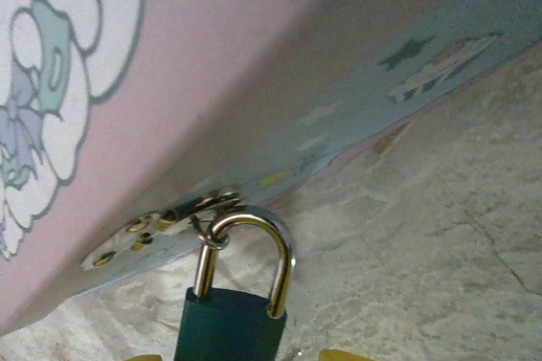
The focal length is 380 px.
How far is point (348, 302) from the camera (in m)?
0.11
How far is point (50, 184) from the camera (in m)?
0.07
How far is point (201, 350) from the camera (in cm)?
9.1
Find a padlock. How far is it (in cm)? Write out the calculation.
Location: (230, 335)
Endpoints: (187, 293), (285, 311)
Span in the image = √((285 - 187)² + (311 - 293)²) = 100 px
Physical span ≈ 2.5 cm
Distance = focal length · physical span / span in the image = 380 · 2.5 / 100 = 9.5 cm
